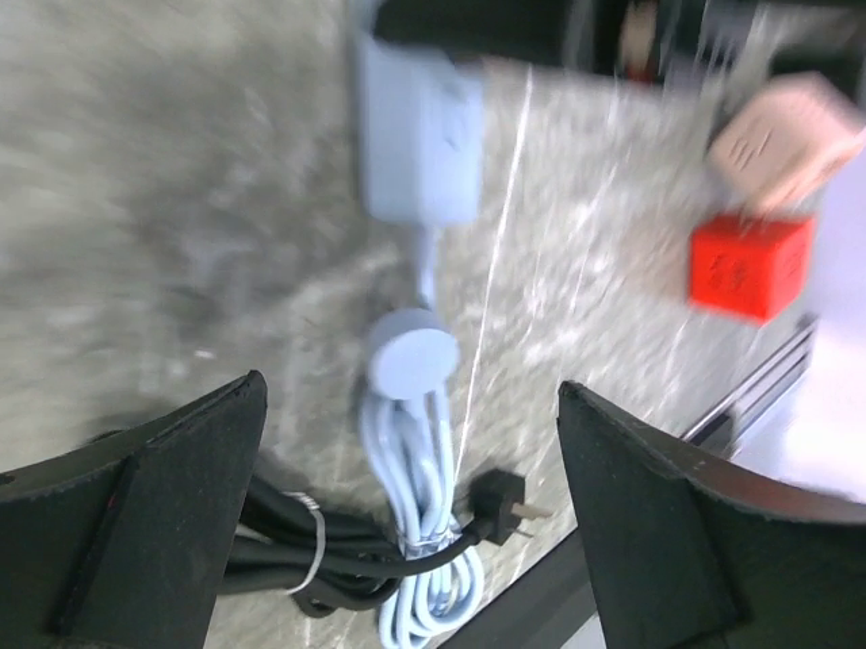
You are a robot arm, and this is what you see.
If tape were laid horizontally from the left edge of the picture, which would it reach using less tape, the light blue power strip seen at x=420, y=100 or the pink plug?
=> The light blue power strip.
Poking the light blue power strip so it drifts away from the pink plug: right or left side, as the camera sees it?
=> Right.
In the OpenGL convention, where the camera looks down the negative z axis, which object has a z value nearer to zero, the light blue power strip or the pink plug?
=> The light blue power strip.
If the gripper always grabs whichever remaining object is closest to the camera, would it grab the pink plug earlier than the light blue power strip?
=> No.
